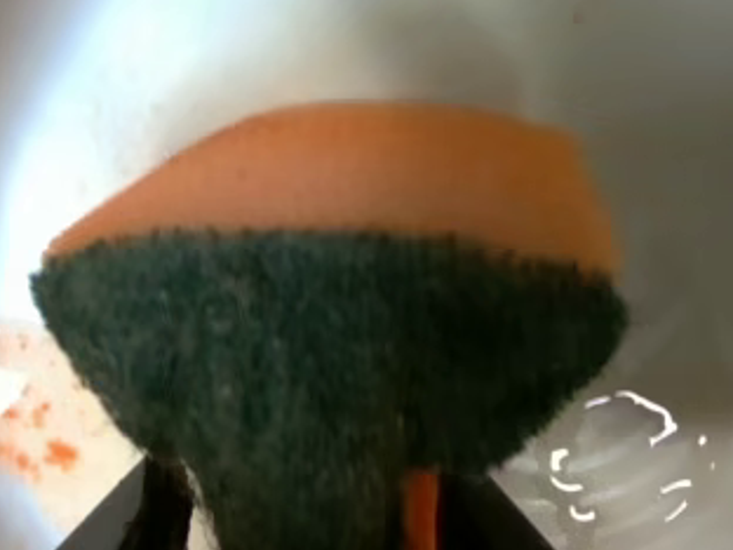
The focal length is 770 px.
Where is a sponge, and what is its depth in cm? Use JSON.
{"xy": [334, 306], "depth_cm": 7.8}
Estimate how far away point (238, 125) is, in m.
0.09
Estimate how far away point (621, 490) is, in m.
0.11
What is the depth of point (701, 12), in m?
0.09
